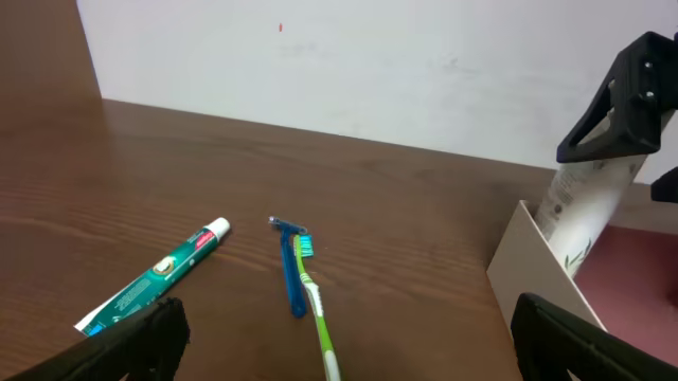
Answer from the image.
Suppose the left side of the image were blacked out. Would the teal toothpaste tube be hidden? yes
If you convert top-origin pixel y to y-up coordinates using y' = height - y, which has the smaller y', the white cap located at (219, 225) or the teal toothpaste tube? the teal toothpaste tube
